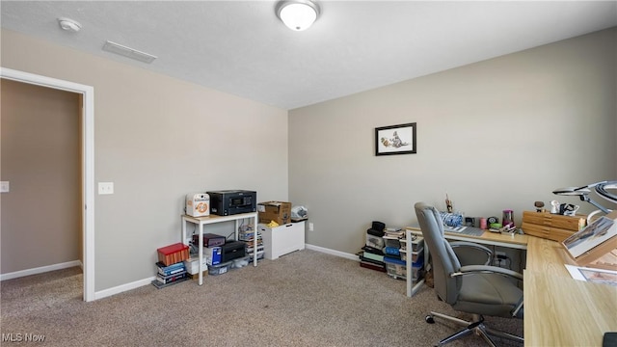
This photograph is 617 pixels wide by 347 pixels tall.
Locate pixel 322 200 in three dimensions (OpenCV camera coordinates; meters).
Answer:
(0.22, 0.42, 3.94)

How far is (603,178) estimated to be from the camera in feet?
6.82

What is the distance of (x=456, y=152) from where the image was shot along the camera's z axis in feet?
9.09

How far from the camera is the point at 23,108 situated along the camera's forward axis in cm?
293

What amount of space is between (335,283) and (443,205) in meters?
1.51

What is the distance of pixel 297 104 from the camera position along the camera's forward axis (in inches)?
161

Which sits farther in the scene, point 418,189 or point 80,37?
point 418,189

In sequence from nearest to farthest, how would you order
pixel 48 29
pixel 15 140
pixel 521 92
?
pixel 48 29 < pixel 521 92 < pixel 15 140

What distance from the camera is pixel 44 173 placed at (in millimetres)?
3072

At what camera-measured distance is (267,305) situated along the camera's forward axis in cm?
236

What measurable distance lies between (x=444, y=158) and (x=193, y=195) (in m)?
2.96

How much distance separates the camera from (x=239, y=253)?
10.5 ft

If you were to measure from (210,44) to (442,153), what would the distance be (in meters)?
2.65

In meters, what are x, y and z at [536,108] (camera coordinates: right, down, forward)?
(2.13, -0.61, 2.34)

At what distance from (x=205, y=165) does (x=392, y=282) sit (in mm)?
2714

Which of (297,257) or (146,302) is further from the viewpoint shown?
(297,257)

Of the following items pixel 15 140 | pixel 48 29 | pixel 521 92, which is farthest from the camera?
pixel 15 140

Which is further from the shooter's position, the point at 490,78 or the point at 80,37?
the point at 490,78

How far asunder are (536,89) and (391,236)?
2.00 meters

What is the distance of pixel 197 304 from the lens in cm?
236

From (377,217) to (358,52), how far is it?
2046 mm

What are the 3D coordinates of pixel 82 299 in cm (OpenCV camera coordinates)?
(-217, 121, 241)

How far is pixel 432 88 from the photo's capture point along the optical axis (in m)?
2.92
